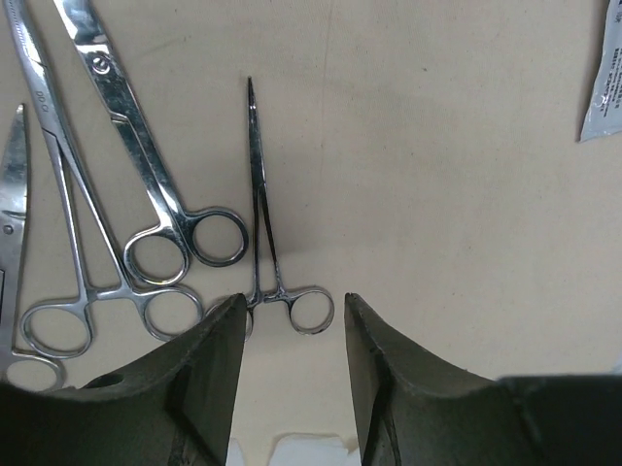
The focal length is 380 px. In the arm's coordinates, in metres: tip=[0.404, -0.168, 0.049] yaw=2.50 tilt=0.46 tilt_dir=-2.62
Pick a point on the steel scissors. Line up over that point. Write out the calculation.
Steel scissors: at (59, 140)
Spot straight below the gripper: (285, 261)
Error right in the image ≈ -0.081 m
Error up in the image ≈ 0.058 m
Image right, in the arm's axes = (cos(yaw), sin(yaw)) = (cos(2.50), sin(2.50)) = (-0.801, 0.598)
Image up, in the arm's axes = (-sin(yaw), cos(yaw)) = (-0.598, -0.801)
Move = error right × image right + error up × image up = -0.081 × (-0.801, 0.598) + 0.058 × (-0.598, -0.801) = (0.030, -0.095) m
Target = tip + move = (0.404, -0.168) + (0.030, -0.095) = (0.434, -0.263) m
Distance to move = √(0.030² + (-0.095)²) = 0.100 m
Lined up to begin with (within 0.02 m)? 0.100 ≥ 0.02, so no
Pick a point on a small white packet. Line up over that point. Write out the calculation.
Small white packet: at (604, 118)
Spot straight below the gripper: (285, 261)
Error right in the image ≈ 0.152 m
Error up in the image ≈ 0.064 m
Image right, in the arm's axes = (cos(yaw), sin(yaw)) = (cos(2.50), sin(2.50)) = (-0.801, 0.598)
Image up, in the arm's axes = (-sin(yaw), cos(yaw)) = (-0.598, -0.801)
Move = error right × image right + error up × image up = 0.152 × (-0.801, 0.598) + 0.064 × (-0.598, -0.801) = (-0.160, 0.040) m
Target = tip + move = (0.404, -0.168) + (-0.160, 0.040) = (0.244, -0.128) m
Distance to move = √((-0.160)² + 0.040²) = 0.165 m
Lined up to begin with (within 0.02 m)? 0.165 ≥ 0.02, so no
